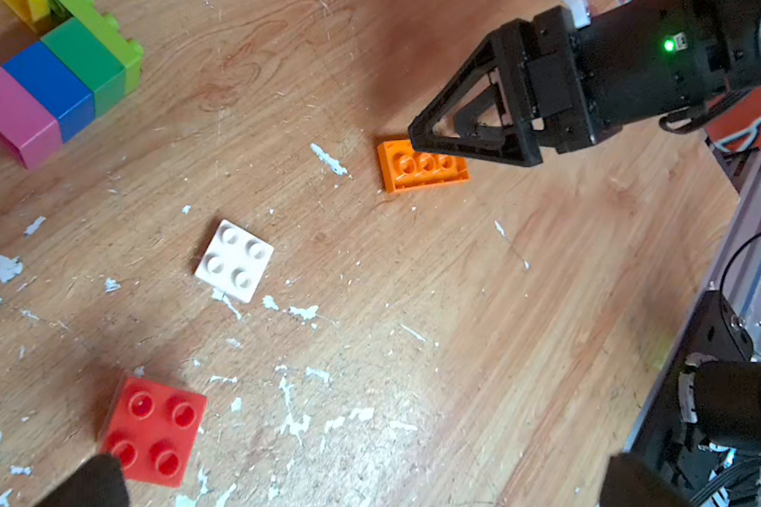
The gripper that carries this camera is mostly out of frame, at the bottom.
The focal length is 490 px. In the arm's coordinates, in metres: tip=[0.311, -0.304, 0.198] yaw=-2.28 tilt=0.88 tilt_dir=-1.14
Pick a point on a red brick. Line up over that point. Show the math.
Red brick: pixel (154, 430)
Where the gripper would land: (202, 410)
Gap right in the image ≈ -0.027 m
Gap up in the image ≈ -0.002 m
Image right, in the arm's axes = (cos(yaw), sin(yaw)) = (cos(-2.28), sin(-2.28)) = (-0.651, -0.759)
Image up, in the arm's axes = (-sin(yaw), cos(yaw)) = (0.759, -0.651)
Move = gap right × image right + gap up × image up = -0.027 × (-0.651, -0.759) + (-0.002) × (0.759, -0.651) = (0.016, 0.022) m
Goal = tip + move = (0.311, -0.304) + (0.016, 0.022) = (0.327, -0.282) m
Length of the move = √(0.016² + 0.022²) = 0.027 m
Lined up before moving (within 0.02 m)? 0.027 ≥ 0.02, so no
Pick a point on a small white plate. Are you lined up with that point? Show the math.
Small white plate: pixel (233, 262)
Where the gripper would land: (202, 410)
Gap right in the image ≈ 0.008 m
Gap up in the image ≈ 0.069 m
Image right, in the arm's axes = (cos(yaw), sin(yaw)) = (cos(-2.28), sin(-2.28)) = (-0.651, -0.759)
Image up, in the arm's axes = (-sin(yaw), cos(yaw)) = (0.759, -0.651)
Move = gap right × image right + gap up × image up = 0.008 × (-0.651, -0.759) + 0.069 × (0.759, -0.651) = (0.047, -0.051) m
Goal = tip + move = (0.311, -0.304) + (0.047, -0.051) = (0.358, -0.355) m
Length of the move = √(0.047² + (-0.051)²) = 0.069 m
Lined up (within 0.02 m)? 0.069 ≥ 0.02, so no
